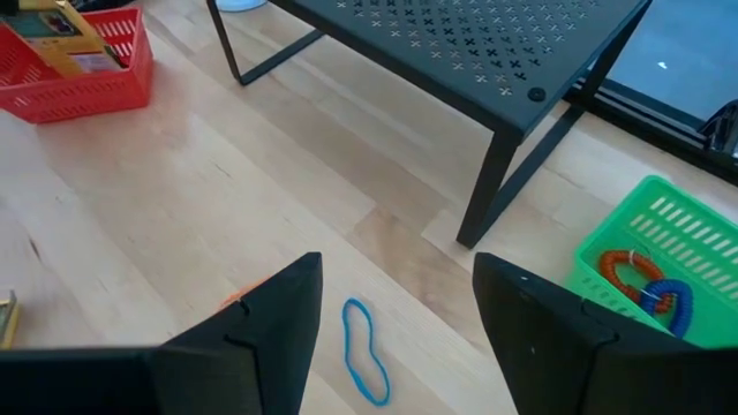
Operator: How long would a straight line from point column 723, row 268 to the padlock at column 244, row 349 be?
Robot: No padlock in view, so I can't say.
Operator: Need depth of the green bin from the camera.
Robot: 32.1 cm
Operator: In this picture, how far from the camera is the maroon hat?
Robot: I don't see any maroon hat in this image.
